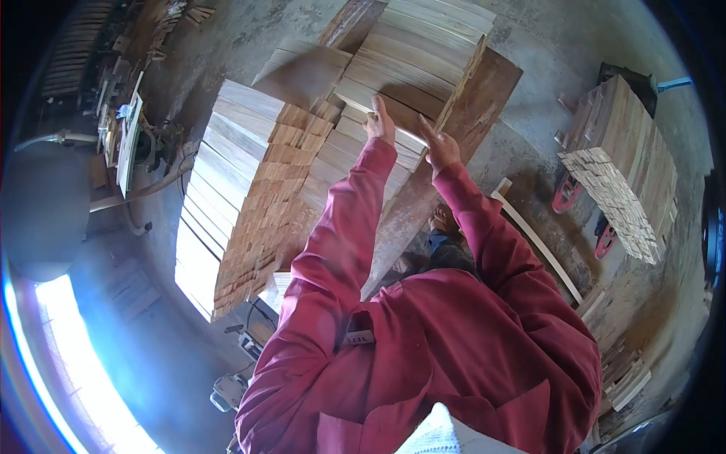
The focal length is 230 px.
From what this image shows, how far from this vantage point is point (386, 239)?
74.2 cm

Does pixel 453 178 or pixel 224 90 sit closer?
pixel 453 178

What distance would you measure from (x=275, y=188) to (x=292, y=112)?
0.674 feet

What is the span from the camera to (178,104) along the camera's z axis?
201.9 cm

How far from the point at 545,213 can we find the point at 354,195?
1.41 meters

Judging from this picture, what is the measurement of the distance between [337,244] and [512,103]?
4.799ft

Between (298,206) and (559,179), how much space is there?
60.77 inches

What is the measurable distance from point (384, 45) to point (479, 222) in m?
0.45

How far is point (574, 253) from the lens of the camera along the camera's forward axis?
113.3cm

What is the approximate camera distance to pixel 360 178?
39.6 centimetres

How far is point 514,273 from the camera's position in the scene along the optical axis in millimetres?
337

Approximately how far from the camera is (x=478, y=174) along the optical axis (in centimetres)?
128.0

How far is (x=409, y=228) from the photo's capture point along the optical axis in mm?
718

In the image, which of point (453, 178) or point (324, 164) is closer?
point (453, 178)

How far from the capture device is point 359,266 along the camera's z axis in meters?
0.39

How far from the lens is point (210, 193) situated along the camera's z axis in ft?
1.68

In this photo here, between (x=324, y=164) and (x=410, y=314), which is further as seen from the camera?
(x=324, y=164)

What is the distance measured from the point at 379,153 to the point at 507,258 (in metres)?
0.30

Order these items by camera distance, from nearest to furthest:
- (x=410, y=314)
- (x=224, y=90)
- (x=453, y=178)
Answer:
(x=410, y=314)
(x=453, y=178)
(x=224, y=90)

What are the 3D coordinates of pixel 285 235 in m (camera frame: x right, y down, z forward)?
(-0.300, 0.026, 0.852)

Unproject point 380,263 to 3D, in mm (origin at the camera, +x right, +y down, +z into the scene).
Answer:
(54, 113, 763)

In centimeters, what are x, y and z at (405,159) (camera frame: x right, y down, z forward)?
(10.5, -17.6, 57.0)

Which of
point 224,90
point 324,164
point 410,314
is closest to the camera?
point 410,314
